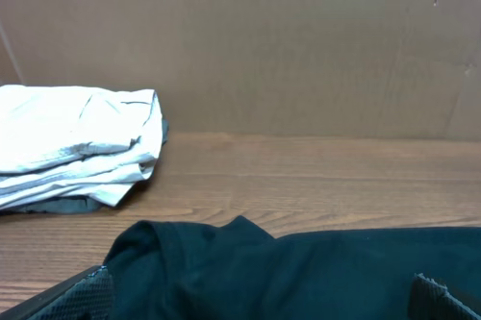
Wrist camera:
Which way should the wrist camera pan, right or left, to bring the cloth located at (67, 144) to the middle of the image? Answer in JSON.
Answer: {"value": "left"}
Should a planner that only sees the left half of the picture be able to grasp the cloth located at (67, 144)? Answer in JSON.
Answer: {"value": "yes"}
